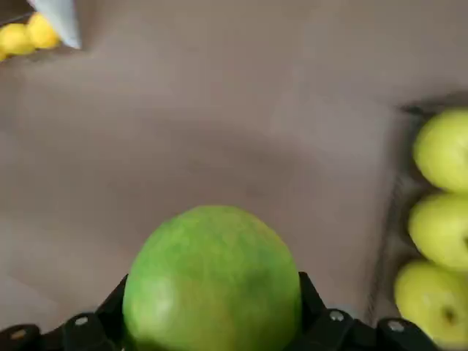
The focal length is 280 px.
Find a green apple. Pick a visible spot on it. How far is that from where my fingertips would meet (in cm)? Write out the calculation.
Where the fingertips would meet: at (219, 276), depth ≈ 15.6 cm
Green apple: at (441, 145), depth ≈ 35.6 cm
Forward = object depth - fingertip depth = 35.6 - 15.6 = 20.0 cm
Right of the fingertips ≈ 27.0 cm
Down from the fingertips ≈ -9.4 cm
Total distance = √(forward² + right² + down²) = √(20.0² + 27.0² + (-9.4)²) = 34.9 cm
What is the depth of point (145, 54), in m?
0.548
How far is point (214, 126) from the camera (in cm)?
53.1
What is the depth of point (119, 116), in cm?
57.9
